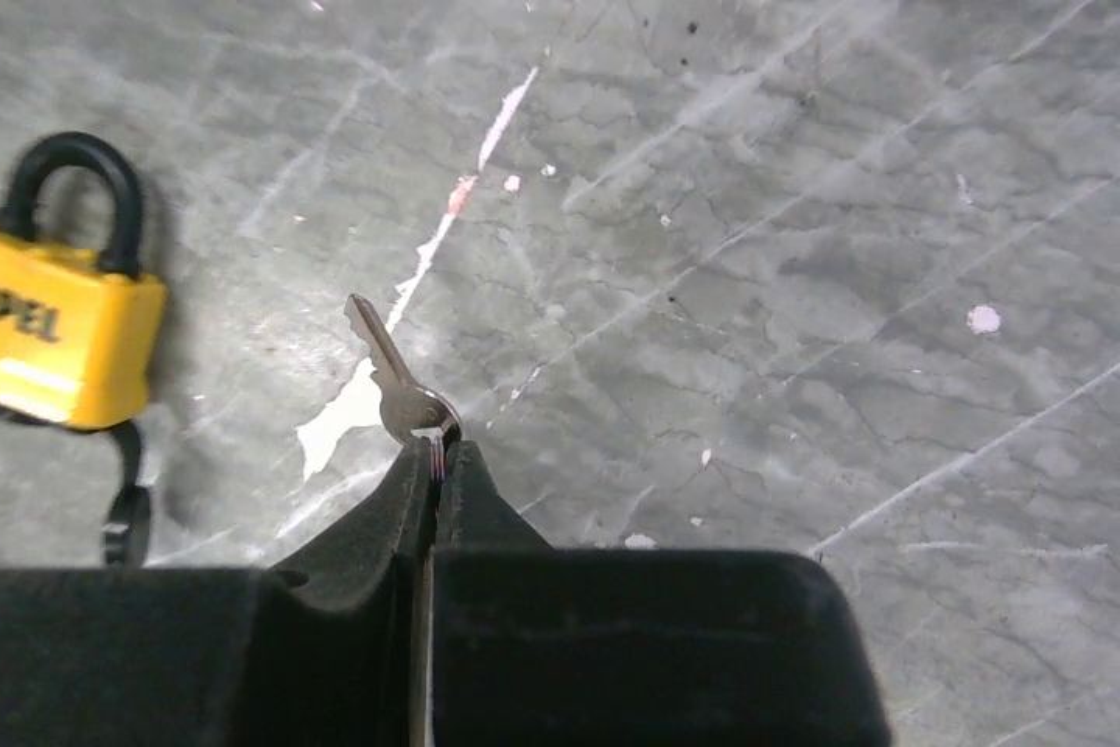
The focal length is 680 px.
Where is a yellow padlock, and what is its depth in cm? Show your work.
Pixel: (36, 335)
Opposite edges: (14, 412), (106, 144)
Apparent span = √((106 - 14)² + (412 - 144)²) = 283 px
Physical span ≈ 6.4 cm
Depth = focal length · physical span / apparent span = 680 · 6.4 / 283 = 15.4 cm
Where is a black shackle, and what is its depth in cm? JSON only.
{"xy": [69, 148], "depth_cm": 15.2}
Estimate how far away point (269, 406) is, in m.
0.176
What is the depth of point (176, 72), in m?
0.158
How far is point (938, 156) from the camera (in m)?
0.145
